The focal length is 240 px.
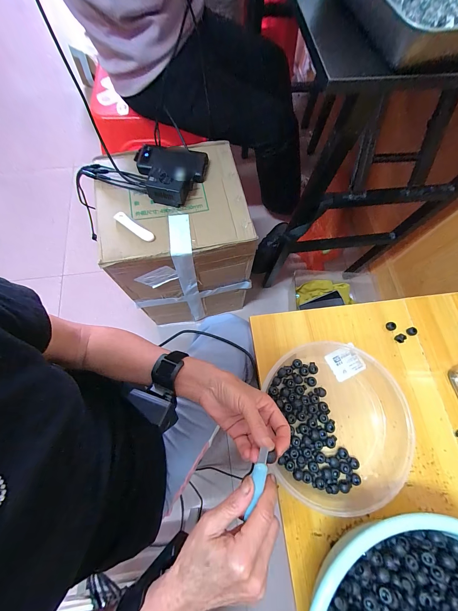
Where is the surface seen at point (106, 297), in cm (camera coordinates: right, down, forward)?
(-52.6, -3.4, 104.5)

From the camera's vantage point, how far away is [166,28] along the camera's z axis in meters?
0.465

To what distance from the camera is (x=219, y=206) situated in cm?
54.6

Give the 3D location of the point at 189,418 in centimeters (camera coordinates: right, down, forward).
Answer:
(-6.7, 19.0, 41.1)

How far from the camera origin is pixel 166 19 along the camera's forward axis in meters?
0.454

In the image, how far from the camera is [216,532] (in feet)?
0.757

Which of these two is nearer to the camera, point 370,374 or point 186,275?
point 370,374

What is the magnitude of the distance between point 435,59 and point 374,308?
0.342 metres

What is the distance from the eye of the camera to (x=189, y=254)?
50.5 cm

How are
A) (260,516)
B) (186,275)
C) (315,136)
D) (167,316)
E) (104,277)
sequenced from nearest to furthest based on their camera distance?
(260,516), (186,275), (167,316), (104,277), (315,136)

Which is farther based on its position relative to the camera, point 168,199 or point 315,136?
point 315,136

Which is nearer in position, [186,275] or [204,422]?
[204,422]

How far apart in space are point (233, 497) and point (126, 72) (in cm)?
76.4

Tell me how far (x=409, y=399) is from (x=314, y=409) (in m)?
0.169

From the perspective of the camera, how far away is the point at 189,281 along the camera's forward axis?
0.636m

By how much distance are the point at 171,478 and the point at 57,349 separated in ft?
0.928

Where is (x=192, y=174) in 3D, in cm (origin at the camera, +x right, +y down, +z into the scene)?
(-8.0, -28.9, 54.1)

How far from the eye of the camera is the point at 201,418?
16.28 inches

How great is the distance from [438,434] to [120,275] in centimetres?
65.5

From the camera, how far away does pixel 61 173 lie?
45.80 inches

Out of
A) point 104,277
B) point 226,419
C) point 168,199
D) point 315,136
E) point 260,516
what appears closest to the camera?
point 260,516

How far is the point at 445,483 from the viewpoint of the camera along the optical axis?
1.222 ft

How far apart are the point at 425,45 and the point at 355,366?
424 millimetres
